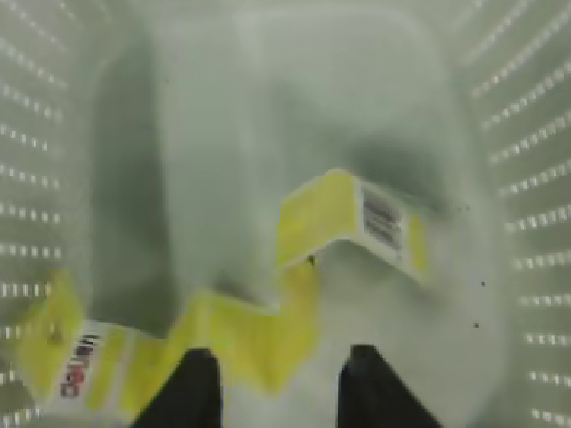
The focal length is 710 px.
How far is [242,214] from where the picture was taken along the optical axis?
21.9 cm

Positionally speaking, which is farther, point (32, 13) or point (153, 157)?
point (153, 157)

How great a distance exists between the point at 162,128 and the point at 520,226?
0.111 meters

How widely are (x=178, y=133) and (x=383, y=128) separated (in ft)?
0.209

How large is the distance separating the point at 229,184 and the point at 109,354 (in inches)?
2.51

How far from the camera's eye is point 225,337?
198 millimetres

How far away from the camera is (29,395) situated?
0.189 metres

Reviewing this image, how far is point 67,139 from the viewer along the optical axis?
0.220m

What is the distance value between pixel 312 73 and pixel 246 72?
0.020 metres

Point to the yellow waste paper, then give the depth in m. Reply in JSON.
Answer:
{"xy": [238, 332], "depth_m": 0.201}

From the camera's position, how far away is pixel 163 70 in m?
0.224

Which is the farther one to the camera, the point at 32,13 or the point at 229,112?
the point at 229,112

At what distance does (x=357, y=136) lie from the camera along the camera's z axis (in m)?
0.221

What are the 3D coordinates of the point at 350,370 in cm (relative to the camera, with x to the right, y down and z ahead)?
(1.0, 2.3, 10.6)

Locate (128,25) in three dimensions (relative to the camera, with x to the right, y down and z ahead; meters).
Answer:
(-0.048, -0.058, 0.219)

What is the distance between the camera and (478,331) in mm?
210

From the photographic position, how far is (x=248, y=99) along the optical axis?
0.732ft
